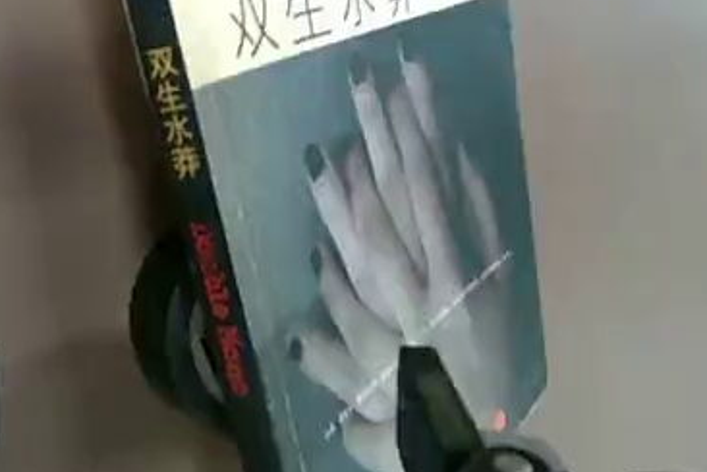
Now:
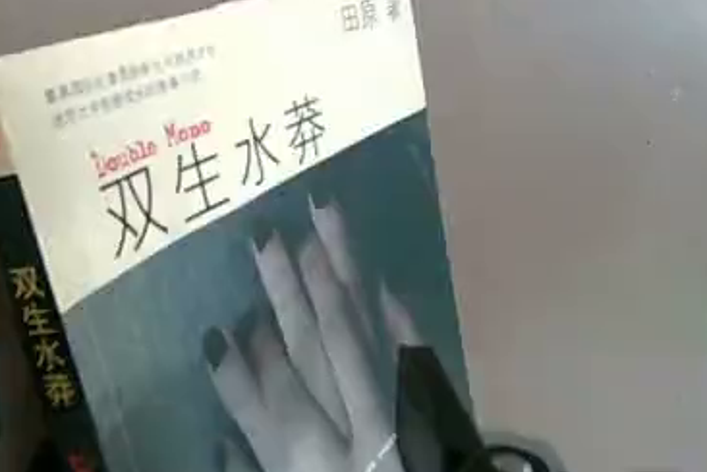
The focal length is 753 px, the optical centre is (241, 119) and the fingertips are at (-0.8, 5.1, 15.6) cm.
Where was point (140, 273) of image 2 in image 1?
[255, 77]
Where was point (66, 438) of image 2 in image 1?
[190, 204]
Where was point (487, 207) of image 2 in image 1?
[561, 104]
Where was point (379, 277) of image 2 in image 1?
[458, 138]
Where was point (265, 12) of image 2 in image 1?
out of view
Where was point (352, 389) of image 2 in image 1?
[429, 235]
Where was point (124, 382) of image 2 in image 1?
[241, 167]
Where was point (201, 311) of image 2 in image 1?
[304, 127]
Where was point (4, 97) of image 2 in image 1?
out of view
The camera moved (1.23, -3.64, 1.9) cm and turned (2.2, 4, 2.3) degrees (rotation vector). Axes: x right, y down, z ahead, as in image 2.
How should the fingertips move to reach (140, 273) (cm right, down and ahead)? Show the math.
Same point in image 1: (255, 77)
Lens distortion: small
Corrected for the turn = (255, 77) rotated by (-2.2, -4, -2.3) degrees = (201, 106)
Disparity in y = 106 - 273 = -167 px
Pixels from centre = 106 - 119 = -13 px
Depth = (focal length * move down - pixels from centre * move ahead) / disparity = (753 * (-3.64) - (-13) * 1.9) / (-167) = (-2740.92 - (-24.7)) / (-167) = -2716.22 / (-167) = 16.3 cm
Right of the camera = (x - centre x) * depth / focal length = (140 - 241) * 16.3 / 753 = -2.2 cm
Down from the camera = (y - centre y) * depth / focal length = (273 - 119) * 16.3 / 753 = 3.3 cm
Offset = (right, down, depth) - fingertips = (-2.2, 3.3, 16.3) - (-0.8, 5.1, 15.6) = (-1.4, -1.8, 0.7) cm
Between the fingers? maybe
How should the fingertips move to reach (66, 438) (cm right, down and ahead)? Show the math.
Same point in image 1: (190, 204)
Lens distortion: small
Corrected for the turn = (190, 204) rotated by (-2.2, -4, -2.3) degrees = (141, 237)
Disparity in y = 237 - 438 = -201 px
Pixels from centre = 237 - 119 = 118 px
Depth = (focal length * move down - pixels from centre * move ahead) / disparity = (753 * (-3.64) - 118 * 1.9) / (-201) = (-2740.92 - 224.2) / (-201) = -2965.12 / (-201) = 14.8 cm
Right of the camera = (x - centre x) * depth / focal length = (66 - 241) * 14.8 / 753 = -3.4 cm
Down from the camera = (y - centre y) * depth / focal length = (438 - 119) * 14.8 / 753 = 6.3 cm
Offset = (right, down, depth) - fingertips = (-3.4, 6.3, 14.8) - (-0.8, 5.1, 15.6) = (-2.6, 1.2, -0.8) cm
Between the fingers? maybe
